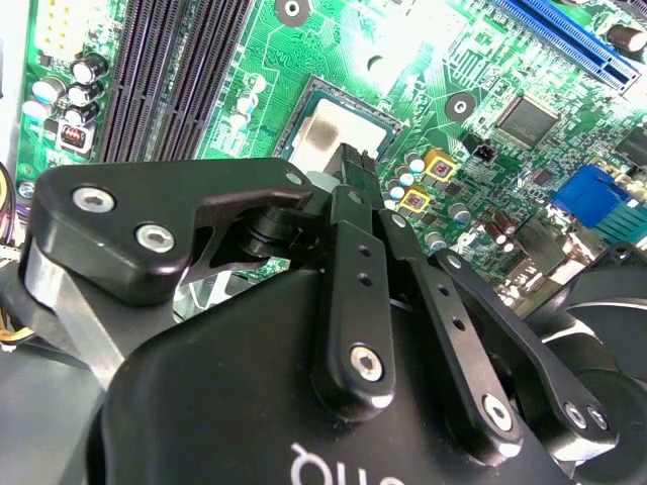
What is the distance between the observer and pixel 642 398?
0.120 m

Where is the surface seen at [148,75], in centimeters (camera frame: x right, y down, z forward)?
(-6.4, -6.1, 14.6)

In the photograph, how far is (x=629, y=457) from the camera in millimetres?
116

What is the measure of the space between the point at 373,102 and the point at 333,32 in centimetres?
3.0

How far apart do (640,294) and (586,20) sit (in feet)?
0.325

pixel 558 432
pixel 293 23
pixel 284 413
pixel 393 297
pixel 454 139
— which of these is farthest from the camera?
pixel 454 139

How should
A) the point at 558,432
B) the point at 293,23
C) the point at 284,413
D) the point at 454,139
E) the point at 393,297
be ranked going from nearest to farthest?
the point at 284,413, the point at 558,432, the point at 393,297, the point at 293,23, the point at 454,139

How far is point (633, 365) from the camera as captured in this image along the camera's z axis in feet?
0.430

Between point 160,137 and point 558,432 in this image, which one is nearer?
point 558,432

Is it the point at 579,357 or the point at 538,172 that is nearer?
the point at 579,357

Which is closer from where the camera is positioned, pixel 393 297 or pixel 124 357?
pixel 124 357

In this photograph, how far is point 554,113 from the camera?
0.164m

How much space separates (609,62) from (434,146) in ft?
0.219

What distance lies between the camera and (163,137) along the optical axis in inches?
6.36

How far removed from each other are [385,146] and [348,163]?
0.026 metres

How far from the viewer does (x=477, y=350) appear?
8.6cm

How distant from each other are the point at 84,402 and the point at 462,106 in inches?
10.04

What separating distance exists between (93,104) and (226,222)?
0.317 feet

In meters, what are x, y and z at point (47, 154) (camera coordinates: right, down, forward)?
(-0.117, -0.037, 0.170)

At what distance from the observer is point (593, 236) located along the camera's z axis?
0.182 metres

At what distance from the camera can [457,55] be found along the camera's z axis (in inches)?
5.90

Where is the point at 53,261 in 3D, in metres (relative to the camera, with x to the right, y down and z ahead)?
(-0.048, 0.004, 0.071)

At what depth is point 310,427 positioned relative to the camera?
0.060 meters
